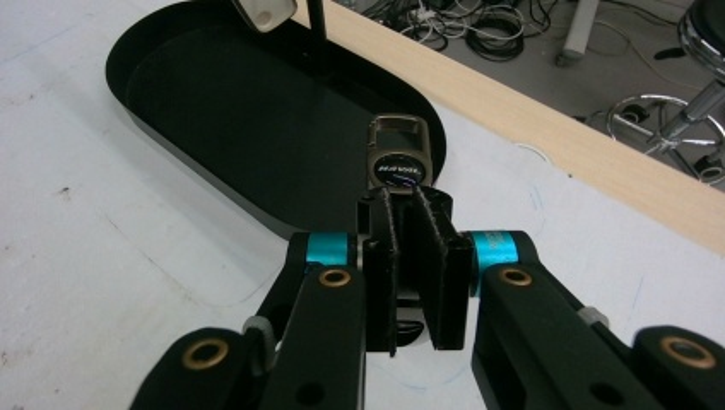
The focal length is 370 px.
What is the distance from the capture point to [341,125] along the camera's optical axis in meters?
0.307

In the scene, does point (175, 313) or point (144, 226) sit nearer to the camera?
point (175, 313)

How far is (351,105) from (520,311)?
279mm

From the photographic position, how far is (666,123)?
3.470 ft

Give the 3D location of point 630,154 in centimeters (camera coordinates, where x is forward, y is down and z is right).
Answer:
(32.8, -4.4, 23.9)

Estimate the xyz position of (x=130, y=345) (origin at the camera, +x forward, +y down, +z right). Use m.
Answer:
(0.218, 0.084, -0.137)

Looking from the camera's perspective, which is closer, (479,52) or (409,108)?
(409,108)

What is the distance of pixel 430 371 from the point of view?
216 millimetres

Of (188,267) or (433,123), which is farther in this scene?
(433,123)

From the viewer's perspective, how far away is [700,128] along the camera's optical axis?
1.041 meters

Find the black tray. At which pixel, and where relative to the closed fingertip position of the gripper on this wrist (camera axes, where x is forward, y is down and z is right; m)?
(183, 103), offset (0.203, -0.093, -0.161)

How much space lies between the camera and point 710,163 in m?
1.026

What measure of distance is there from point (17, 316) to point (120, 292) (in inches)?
2.28

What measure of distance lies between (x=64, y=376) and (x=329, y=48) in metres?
0.292

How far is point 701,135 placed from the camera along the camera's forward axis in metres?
1.033

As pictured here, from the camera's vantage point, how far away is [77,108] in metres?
0.310

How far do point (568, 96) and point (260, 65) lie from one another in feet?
3.953

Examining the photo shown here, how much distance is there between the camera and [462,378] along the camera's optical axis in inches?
8.45
